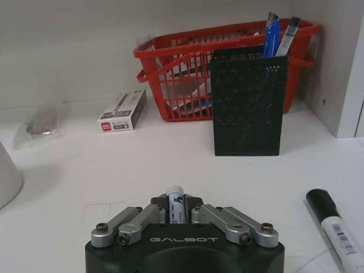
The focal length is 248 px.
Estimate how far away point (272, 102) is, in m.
0.25
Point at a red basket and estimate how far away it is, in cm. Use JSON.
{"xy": [186, 62], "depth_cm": 32.5}
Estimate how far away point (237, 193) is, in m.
0.24
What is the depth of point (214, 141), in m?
0.29
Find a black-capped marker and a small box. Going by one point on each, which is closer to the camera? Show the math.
Black-capped marker: at (336, 234), depth ≈ 16.7 cm
Small box: at (122, 110), depth ≈ 41.6 cm
Comparison: 16.7 < 41.6
Closer: black-capped marker
